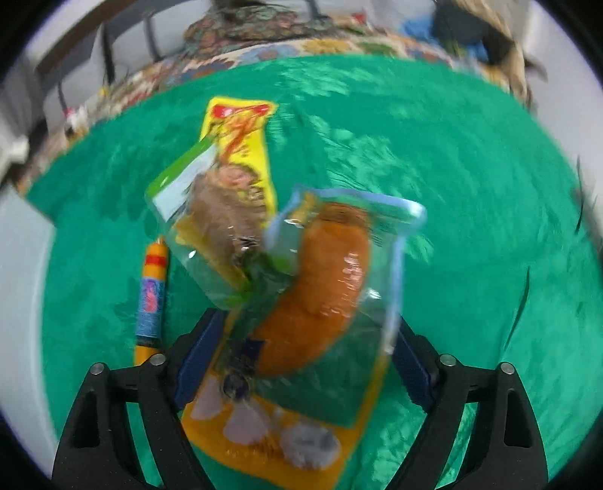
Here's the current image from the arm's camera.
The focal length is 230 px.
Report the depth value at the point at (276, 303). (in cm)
Somewhere near 11.3 cm.

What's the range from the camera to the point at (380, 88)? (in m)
It's 0.210 m away.

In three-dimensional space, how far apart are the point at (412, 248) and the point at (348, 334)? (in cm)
6.6 cm or so.

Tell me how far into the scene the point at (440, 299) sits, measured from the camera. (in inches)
Its depth is about 4.5 in.

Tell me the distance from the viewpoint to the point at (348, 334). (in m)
0.105 m or so.

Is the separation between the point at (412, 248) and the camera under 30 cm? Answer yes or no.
Yes.

